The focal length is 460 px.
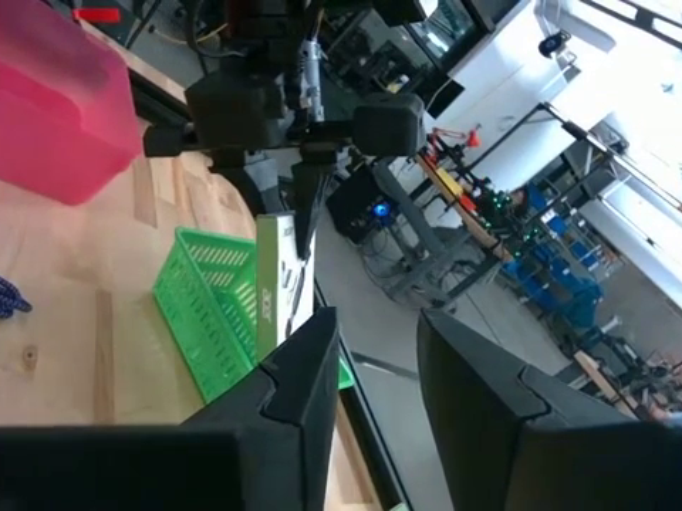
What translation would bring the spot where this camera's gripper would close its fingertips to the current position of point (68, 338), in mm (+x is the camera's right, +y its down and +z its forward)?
(-177, 33, 172)

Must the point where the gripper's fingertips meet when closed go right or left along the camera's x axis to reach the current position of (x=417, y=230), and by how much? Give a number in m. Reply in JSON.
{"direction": "right", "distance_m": 0.541}

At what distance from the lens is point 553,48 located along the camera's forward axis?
4507mm

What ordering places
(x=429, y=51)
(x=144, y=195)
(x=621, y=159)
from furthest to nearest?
(x=429, y=51)
(x=621, y=159)
(x=144, y=195)

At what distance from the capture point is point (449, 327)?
0.093 meters

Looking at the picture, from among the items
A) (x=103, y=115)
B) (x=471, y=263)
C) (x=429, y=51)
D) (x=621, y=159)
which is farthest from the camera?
(x=429, y=51)

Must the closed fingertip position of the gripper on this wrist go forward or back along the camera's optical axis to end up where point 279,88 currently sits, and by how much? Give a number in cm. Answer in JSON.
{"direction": "forward", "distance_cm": 12.6}

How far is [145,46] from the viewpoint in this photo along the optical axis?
9.605 feet

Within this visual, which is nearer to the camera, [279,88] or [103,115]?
[279,88]

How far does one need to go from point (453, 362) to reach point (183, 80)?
334.7 cm

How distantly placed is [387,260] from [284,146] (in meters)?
3.390

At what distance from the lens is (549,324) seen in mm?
4512

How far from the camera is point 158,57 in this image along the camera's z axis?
295.9cm

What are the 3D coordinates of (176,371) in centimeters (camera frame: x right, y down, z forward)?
(-11.6, 8.2, 32.7)

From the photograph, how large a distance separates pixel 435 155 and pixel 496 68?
171.0 cm

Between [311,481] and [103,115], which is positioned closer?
[311,481]

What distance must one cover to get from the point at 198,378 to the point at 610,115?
501.1cm

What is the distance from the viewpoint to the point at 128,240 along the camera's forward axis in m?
0.382

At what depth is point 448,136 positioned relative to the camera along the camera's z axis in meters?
3.984

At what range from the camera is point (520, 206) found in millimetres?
3808

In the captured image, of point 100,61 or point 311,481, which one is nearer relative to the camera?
point 311,481

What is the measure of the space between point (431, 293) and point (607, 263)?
6.649 feet

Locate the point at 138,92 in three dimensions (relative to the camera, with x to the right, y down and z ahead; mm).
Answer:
(-246, -198, 558)

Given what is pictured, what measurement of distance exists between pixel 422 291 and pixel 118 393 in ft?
11.013

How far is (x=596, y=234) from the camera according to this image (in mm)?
4477

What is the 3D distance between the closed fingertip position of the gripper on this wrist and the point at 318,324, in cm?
2.2

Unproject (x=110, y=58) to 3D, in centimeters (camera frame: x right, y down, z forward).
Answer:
(-22.4, -19.1, 44.4)
